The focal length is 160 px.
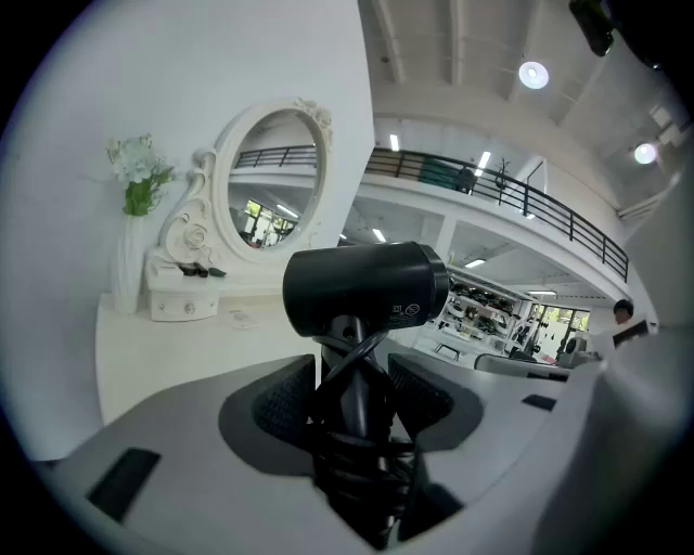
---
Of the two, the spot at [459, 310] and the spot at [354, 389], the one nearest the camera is the spot at [354, 389].
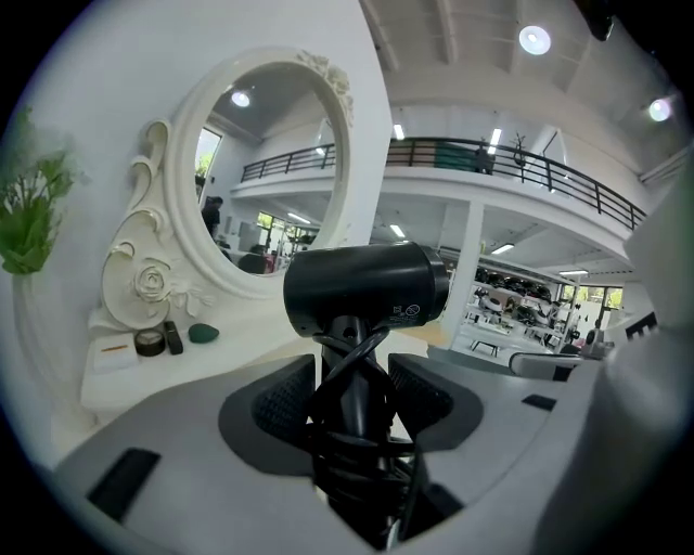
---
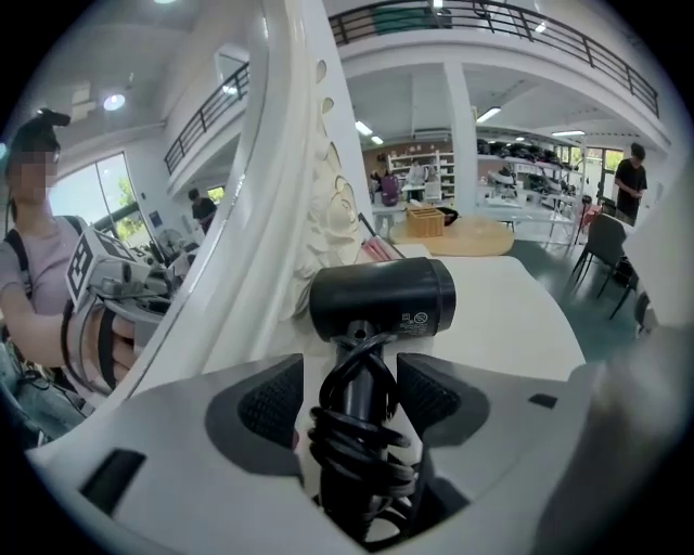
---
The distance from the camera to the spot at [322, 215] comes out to 0.183 meters.
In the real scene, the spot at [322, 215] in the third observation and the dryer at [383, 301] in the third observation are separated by 0.121 meters, point to point.
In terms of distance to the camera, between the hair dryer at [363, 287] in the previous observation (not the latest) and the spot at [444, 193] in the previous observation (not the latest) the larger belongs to the spot at [444, 193] in the previous observation (not the latest).
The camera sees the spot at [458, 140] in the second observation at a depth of 2.287 meters.
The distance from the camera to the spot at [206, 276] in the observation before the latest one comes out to 0.238 meters.
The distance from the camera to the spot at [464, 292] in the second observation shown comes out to 2.132 meters.
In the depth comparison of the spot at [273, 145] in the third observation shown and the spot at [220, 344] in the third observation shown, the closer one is the spot at [220, 344] in the third observation shown.
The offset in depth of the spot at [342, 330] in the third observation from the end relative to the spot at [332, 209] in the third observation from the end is -0.869 meters.
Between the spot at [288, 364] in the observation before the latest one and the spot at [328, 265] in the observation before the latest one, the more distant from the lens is the spot at [328, 265] in the observation before the latest one.
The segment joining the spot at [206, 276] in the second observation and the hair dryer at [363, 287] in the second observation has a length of 0.290 meters.
